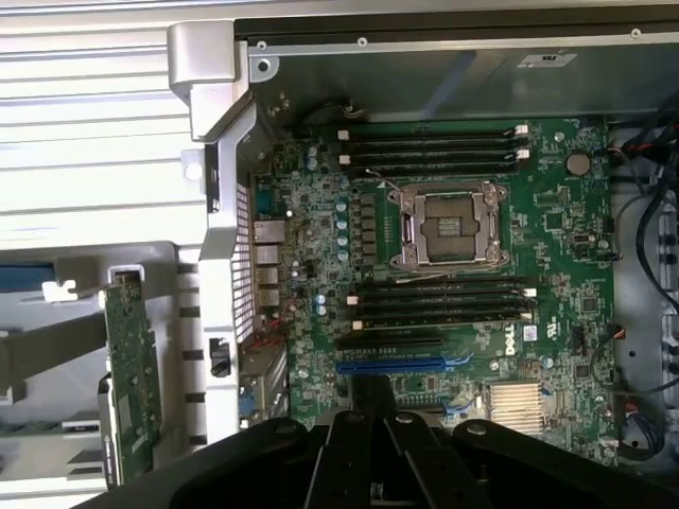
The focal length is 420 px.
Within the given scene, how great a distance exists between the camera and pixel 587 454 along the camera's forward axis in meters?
0.36

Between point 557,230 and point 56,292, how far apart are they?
1.238ft

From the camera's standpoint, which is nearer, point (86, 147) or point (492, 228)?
point (492, 228)

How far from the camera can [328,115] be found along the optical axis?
332 millimetres

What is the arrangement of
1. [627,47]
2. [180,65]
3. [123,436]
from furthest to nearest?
[123,436]
[627,47]
[180,65]

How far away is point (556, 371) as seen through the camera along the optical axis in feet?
1.19

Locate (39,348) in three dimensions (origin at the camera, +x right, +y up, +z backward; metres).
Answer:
(-0.206, -0.061, -0.284)

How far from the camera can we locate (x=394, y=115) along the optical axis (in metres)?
0.34

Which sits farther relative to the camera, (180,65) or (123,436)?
(123,436)

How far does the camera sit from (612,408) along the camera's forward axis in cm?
36.1

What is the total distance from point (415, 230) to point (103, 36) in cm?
32.9

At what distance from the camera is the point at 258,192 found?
34.7cm

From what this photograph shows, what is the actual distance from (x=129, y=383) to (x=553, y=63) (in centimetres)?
36.6

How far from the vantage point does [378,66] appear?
23.1 centimetres

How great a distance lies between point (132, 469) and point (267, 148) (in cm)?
26.0

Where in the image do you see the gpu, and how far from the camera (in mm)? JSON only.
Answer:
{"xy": [133, 383], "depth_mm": 319}

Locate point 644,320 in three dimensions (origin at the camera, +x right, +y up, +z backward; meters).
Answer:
(0.269, -0.055, -0.367)

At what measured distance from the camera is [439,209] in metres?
0.35
